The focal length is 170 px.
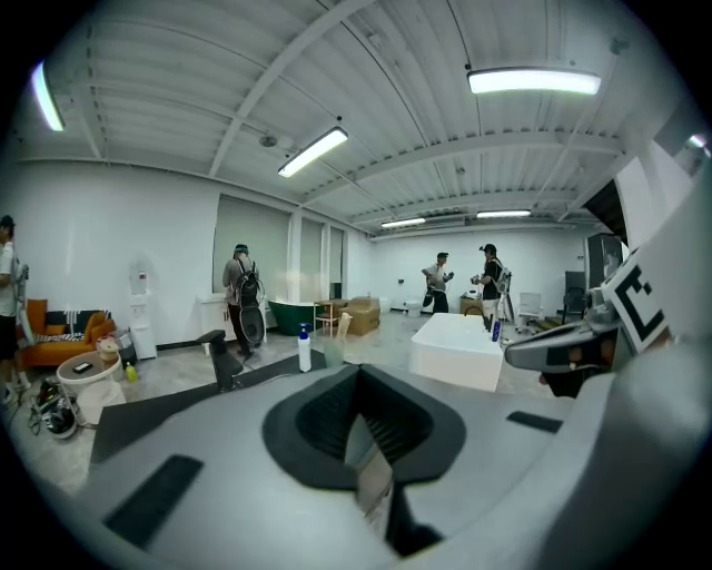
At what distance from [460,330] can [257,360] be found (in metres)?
2.435

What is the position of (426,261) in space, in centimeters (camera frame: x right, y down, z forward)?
(207.4, -69.8, 470.8)

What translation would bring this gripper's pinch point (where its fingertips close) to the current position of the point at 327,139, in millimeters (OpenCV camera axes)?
(-305, -1548, 1283)

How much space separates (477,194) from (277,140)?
142.55 inches

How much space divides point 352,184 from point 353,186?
492mm

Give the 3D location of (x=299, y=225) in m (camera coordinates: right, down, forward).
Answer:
(-1.265, -1.324, 3.515)

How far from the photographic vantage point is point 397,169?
208.6 centimetres

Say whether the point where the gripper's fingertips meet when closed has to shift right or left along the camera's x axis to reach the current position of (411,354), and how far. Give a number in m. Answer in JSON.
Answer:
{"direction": "right", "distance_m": 0.462}

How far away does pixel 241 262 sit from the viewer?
1.840 meters

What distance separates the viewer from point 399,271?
16.969ft

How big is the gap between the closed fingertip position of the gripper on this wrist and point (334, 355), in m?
0.474

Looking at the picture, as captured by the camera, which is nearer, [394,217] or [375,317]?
[375,317]

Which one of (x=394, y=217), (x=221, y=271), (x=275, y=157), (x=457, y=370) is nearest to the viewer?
(x=457, y=370)

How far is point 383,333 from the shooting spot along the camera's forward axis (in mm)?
3189

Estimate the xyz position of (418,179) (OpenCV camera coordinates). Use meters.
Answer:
(1.115, -1.879, 2.608)

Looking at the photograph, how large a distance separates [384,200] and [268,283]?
3040 millimetres

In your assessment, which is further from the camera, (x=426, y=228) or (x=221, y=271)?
(x=426, y=228)

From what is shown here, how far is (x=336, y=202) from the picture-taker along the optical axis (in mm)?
3585

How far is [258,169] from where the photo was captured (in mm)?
2198

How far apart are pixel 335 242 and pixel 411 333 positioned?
3107 millimetres

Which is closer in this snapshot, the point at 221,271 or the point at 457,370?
the point at 457,370

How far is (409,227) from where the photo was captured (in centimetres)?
475.6

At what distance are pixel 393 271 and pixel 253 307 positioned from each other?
4.281 metres

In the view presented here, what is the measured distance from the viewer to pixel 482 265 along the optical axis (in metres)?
3.844

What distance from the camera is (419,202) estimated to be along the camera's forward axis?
11.336 feet

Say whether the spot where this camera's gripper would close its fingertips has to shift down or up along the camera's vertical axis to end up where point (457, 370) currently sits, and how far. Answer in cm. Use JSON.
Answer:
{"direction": "down", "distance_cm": 60.5}

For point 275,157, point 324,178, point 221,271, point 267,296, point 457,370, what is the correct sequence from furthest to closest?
point 267,296
point 324,178
point 221,271
point 275,157
point 457,370
